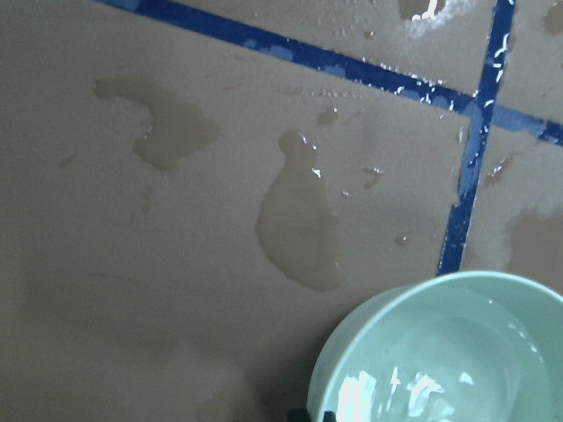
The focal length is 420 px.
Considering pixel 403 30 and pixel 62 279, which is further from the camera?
pixel 403 30

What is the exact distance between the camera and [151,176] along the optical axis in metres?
0.172

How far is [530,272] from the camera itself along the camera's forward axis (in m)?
0.192

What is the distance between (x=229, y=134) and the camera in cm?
17.7

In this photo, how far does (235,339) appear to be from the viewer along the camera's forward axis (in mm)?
174

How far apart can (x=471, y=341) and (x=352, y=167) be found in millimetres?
92

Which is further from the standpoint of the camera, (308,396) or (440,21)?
(440,21)

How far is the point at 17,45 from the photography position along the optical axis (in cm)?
16.7

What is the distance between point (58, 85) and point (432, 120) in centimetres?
15.9

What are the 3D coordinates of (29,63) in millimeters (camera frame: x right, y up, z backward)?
(-101, 59, -168)

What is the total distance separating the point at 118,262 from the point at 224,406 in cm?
7.4

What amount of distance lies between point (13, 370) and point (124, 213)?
0.074 meters

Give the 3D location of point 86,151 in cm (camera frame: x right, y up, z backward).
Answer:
(-7.9, 2.4, -16.9)

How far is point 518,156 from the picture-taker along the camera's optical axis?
0.193 metres

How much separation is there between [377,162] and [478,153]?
0.157 feet

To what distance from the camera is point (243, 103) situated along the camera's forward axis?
0.584 ft

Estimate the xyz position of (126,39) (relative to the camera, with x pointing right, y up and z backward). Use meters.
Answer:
(-0.064, 0.071, -0.173)

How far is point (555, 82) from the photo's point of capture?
0.197 metres

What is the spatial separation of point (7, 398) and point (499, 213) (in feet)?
0.725

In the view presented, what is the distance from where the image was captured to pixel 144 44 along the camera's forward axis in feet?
0.569
